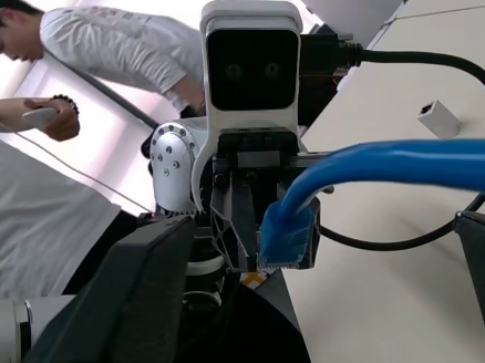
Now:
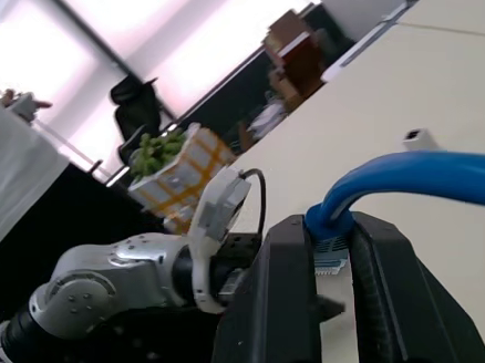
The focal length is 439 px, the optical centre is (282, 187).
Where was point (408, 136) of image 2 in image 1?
[422, 111]
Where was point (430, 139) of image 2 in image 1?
[443, 110]
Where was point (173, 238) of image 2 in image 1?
moved
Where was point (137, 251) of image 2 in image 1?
moved
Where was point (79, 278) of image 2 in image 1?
moved
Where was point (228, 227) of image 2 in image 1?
moved
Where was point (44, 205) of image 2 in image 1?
[98, 254]
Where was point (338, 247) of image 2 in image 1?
on the gripper
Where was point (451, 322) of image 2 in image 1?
on the gripper
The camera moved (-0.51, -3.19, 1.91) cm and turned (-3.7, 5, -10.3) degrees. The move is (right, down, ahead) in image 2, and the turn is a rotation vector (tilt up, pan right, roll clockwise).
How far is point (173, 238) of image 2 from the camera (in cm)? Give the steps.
Same point in image 1: it moved, so can't triangulate
Estimated depth ≈ 35.9 cm
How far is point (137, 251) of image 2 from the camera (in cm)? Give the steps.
Same point in image 1: it moved, so can't triangulate
Estimated depth ≈ 35.5 cm
